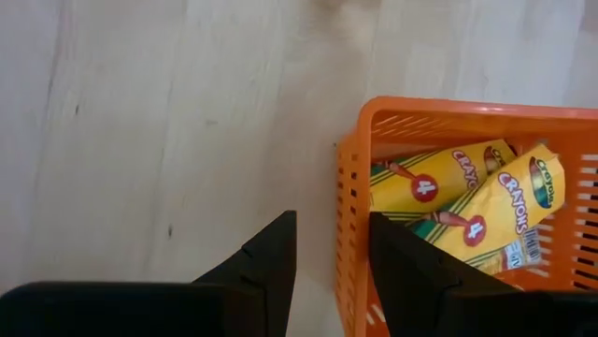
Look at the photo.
Operator: Could you estimate how far point (x=543, y=36) is from the camera? Tell me briefly.
Robot: 21.5 cm from the camera.
Operator: How far from point (x=376, y=168) is point (x=543, y=36)? Tell me briefly.
Robot: Around 17.9 cm.
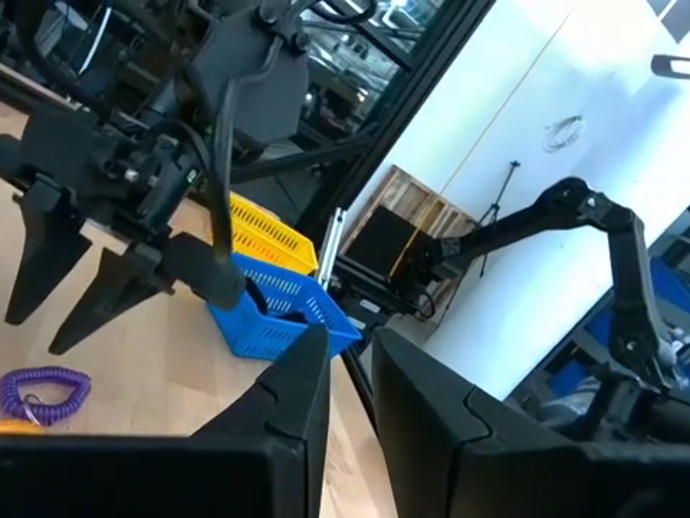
Operator: Could you estimate how far point (x=0, y=131) is from the camera? Tell me briefly.
Robot: 48.1 cm from the camera.
Operator: How far from point (x=0, y=131) is point (x=91, y=400)? Tell me briefly.
Robot: Around 38.5 cm.
